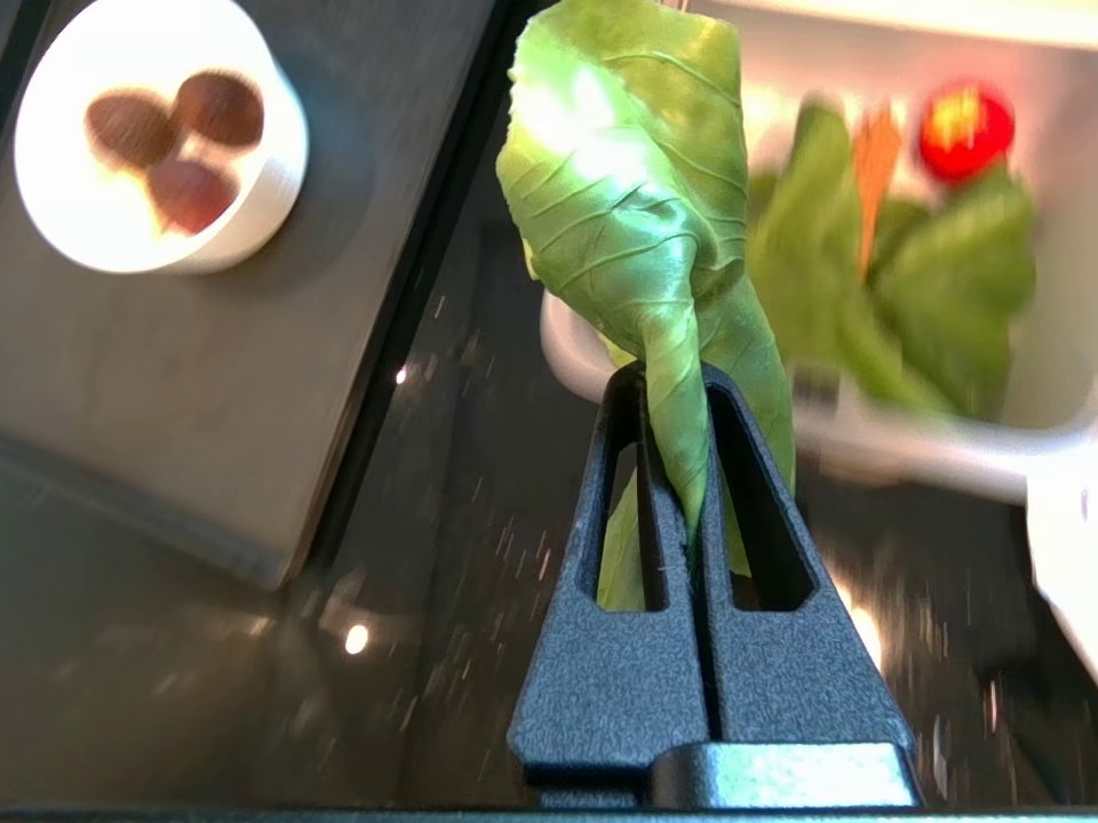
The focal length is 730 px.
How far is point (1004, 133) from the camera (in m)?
0.25
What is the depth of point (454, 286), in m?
0.30
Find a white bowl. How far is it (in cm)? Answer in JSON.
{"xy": [134, 44], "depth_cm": 29.2}
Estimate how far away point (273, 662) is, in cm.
30.0
